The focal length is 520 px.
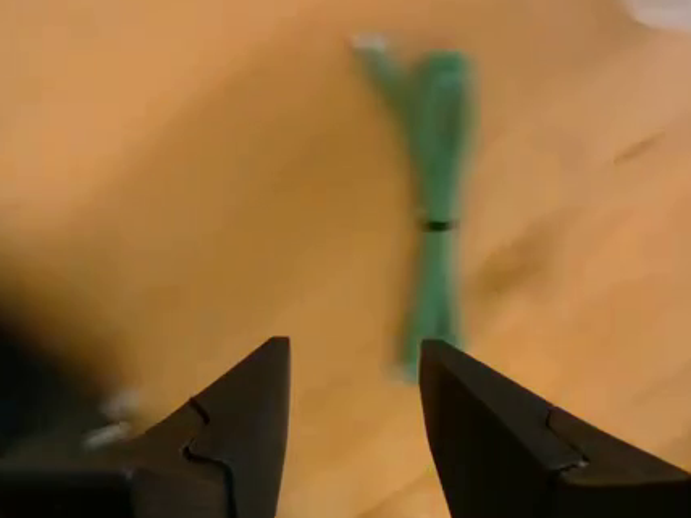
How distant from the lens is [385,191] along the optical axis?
9.33 inches

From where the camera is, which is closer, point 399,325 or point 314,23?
point 314,23

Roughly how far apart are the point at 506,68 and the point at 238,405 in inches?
7.99

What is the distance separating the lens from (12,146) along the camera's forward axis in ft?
0.644

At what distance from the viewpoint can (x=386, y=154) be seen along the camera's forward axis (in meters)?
0.231

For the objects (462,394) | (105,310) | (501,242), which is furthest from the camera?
(501,242)

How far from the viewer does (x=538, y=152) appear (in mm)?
245

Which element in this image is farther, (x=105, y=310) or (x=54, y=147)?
(x=105, y=310)

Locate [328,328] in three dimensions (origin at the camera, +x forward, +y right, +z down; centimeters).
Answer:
(25.8, -0.9, 3.4)

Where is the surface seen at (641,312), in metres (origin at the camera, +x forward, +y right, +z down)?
(0.295, 0.160, 0.029)

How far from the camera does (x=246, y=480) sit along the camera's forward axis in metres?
0.064

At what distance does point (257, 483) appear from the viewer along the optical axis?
0.235 feet

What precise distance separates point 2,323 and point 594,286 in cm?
28.6

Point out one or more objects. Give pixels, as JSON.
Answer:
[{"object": "green cable", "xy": [433, 200]}]

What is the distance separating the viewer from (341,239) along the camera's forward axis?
241 millimetres

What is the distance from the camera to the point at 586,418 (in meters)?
0.318

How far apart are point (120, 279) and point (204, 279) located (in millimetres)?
37

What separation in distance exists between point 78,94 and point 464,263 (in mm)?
185
